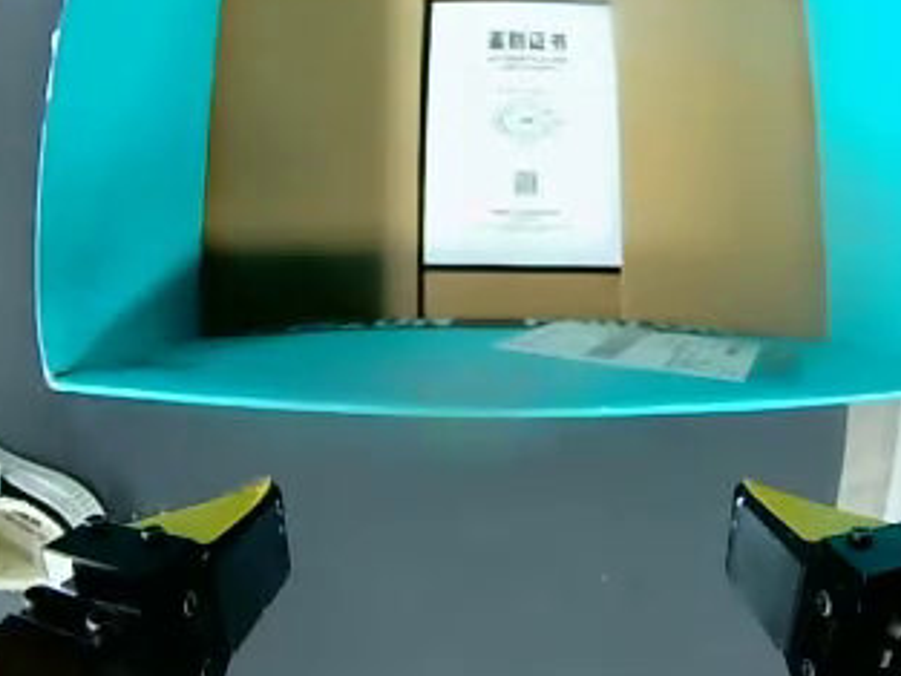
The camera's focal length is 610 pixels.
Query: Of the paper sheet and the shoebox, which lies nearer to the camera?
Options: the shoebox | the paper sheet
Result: the shoebox
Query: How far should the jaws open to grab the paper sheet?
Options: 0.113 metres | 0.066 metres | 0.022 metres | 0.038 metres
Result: 0.113 metres
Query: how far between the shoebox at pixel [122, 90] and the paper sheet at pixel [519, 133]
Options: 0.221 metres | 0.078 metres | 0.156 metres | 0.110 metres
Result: 0.221 metres
